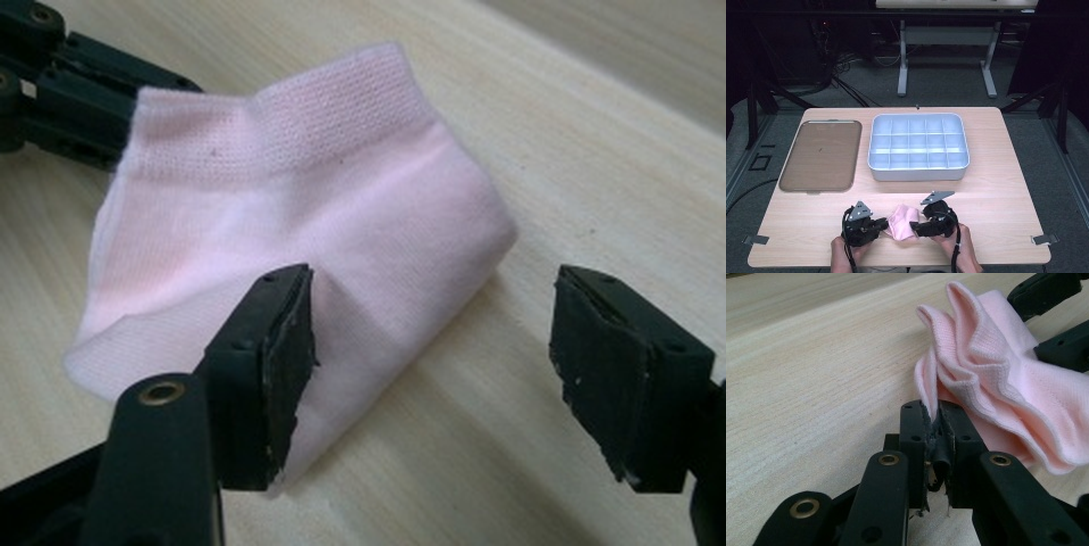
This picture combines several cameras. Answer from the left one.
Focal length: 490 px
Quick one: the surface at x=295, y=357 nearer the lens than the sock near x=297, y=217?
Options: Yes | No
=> Yes
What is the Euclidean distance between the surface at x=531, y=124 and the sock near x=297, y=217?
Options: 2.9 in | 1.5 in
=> 2.9 in
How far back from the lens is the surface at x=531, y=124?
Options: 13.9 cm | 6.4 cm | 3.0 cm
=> 13.9 cm
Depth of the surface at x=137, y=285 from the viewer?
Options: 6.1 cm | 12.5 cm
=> 12.5 cm
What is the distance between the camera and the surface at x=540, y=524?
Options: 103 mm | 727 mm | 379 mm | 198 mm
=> 103 mm
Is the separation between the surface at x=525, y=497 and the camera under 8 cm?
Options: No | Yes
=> No
